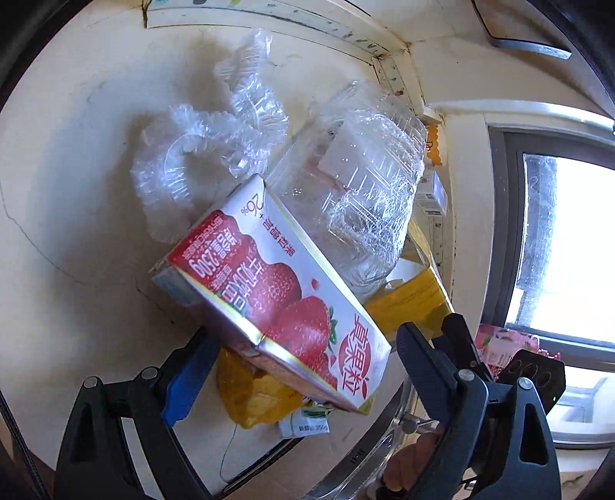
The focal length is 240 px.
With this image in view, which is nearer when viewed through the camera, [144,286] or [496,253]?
[144,286]

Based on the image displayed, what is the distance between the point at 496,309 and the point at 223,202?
653 mm

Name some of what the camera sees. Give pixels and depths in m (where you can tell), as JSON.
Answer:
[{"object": "crinkled clear film", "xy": [208, 154]}, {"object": "clear plastic tray", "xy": [354, 185]}, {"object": "strawberry carton", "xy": [277, 308], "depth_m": 0.085}]

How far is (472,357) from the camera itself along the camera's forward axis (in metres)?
0.12

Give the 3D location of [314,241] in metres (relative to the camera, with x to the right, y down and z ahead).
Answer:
(0.004, -0.009, 0.110)

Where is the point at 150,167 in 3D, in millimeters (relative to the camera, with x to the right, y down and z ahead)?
(-68, -41, 82)

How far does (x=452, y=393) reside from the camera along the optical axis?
0.206ft

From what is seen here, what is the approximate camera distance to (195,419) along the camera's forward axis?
111 mm

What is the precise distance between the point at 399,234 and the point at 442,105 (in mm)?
218

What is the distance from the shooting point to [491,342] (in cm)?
40.7

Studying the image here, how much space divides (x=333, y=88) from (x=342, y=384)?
210 millimetres

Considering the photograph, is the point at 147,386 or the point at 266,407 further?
the point at 266,407

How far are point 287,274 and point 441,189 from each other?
0.946ft

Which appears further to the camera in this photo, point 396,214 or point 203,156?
point 396,214

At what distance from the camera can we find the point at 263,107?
103 millimetres

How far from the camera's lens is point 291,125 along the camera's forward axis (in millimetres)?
136

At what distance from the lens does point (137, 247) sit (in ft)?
0.28

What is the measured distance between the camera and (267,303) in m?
0.08
